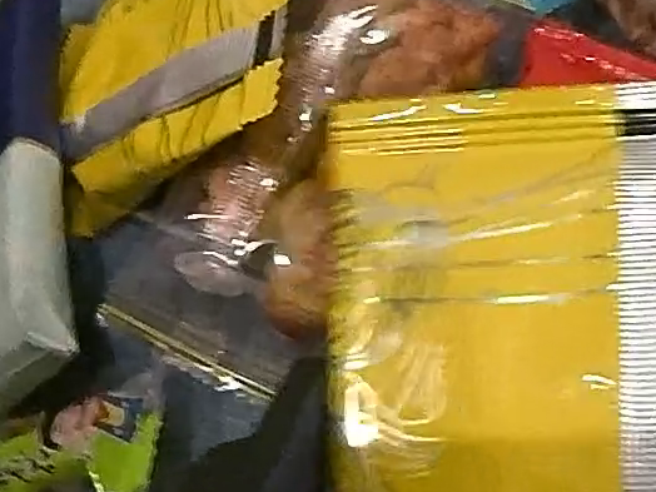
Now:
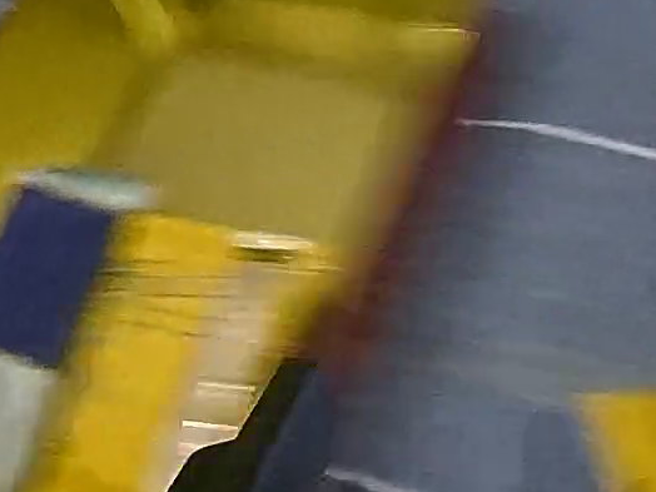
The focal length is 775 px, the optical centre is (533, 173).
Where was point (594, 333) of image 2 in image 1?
out of view
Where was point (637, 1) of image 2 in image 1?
out of view
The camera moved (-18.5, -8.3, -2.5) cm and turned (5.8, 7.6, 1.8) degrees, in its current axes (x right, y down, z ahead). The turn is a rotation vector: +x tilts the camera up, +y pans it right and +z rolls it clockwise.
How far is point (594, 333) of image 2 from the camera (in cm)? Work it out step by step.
Match in image 1: out of view, so can't triangulate
Estimated depth ≈ 22.0 cm
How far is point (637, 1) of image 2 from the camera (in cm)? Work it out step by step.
Match in image 1: out of view, so can't triangulate
Estimated depth ≈ 29.2 cm
